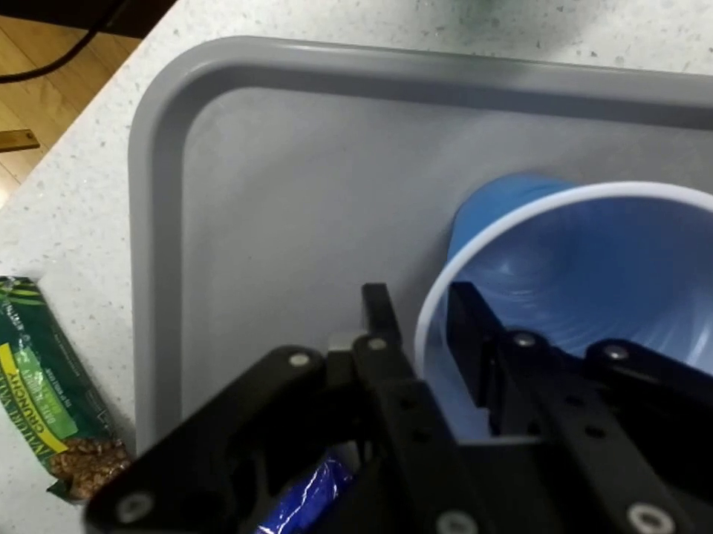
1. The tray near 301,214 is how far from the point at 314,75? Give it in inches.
Roughly 2.5 in
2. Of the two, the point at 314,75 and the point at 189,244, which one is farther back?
The point at 189,244
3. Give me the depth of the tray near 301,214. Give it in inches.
Roughly 10.1 in
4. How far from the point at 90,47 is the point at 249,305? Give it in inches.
Roughly 42.4 in
